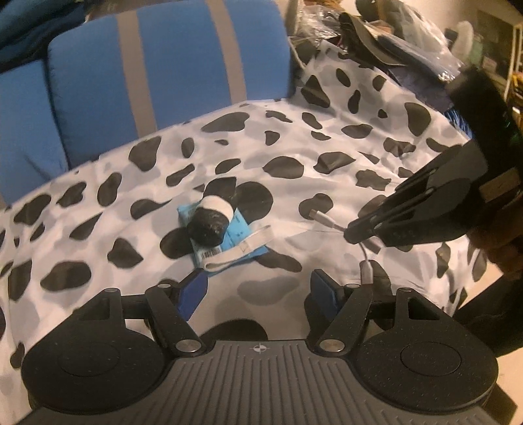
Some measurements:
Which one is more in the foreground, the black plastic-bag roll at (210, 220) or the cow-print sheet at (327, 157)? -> black plastic-bag roll
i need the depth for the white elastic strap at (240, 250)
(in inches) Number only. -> 10.5
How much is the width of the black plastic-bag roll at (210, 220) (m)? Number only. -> 0.040
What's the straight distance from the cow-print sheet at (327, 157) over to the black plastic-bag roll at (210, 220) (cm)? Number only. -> 26.0
